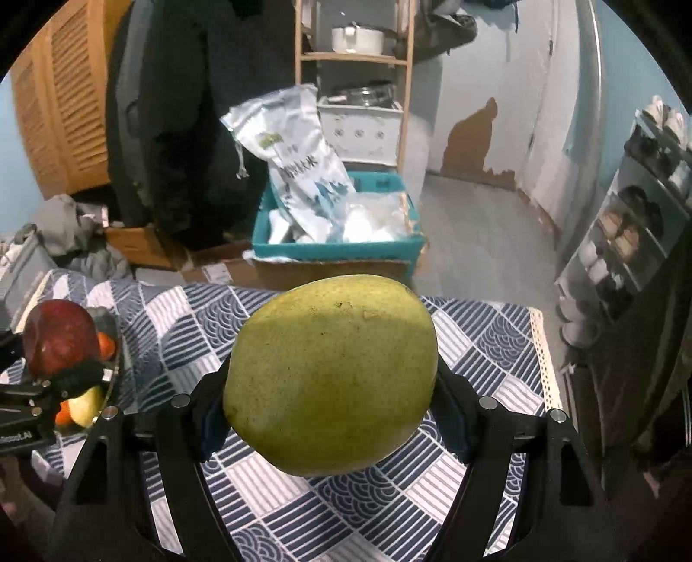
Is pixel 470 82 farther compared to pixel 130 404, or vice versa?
pixel 470 82

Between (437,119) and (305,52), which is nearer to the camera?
(305,52)

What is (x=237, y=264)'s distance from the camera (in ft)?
2.49

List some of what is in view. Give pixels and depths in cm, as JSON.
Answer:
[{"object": "green mango", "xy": [330, 374], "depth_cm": 7.6}]

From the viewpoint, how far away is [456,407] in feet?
0.24

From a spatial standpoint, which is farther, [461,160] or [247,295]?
[461,160]

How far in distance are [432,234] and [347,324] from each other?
3.742ft

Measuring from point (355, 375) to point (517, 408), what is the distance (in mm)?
348

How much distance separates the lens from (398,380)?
80 millimetres

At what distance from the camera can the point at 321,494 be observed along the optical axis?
231mm

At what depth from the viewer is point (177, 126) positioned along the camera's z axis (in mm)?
425

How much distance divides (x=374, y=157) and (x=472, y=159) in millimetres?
1105

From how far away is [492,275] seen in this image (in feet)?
3.14

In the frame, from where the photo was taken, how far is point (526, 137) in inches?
46.00

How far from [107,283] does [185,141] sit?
34.7cm

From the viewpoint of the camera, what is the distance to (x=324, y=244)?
510mm

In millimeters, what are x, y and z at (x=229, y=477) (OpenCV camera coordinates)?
(-124, 233, 234)

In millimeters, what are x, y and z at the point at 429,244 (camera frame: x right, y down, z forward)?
(401, -152, 1074)
